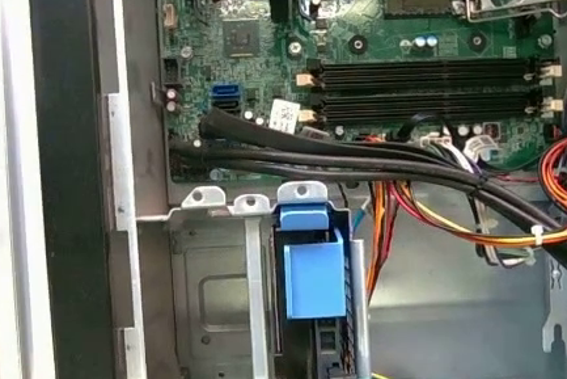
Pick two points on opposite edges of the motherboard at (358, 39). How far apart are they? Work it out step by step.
Real size ≈ 24.4 cm
Edges: (160, 39), (553, 39)
Size in pixels = 553 - 160 = 393 px
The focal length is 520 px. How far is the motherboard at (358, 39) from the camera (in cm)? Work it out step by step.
Depth = focal length × real size / size in pixels = 520 × 24.4 / 393 = 32.3 cm
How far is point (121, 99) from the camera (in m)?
0.168
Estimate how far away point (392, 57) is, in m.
0.321
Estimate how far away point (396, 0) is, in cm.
31.9
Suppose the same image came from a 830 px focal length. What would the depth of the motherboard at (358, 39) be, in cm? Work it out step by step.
Depth = focal length × real size / size in pixels = 830 × 24.4 / 393 = 51.5 cm
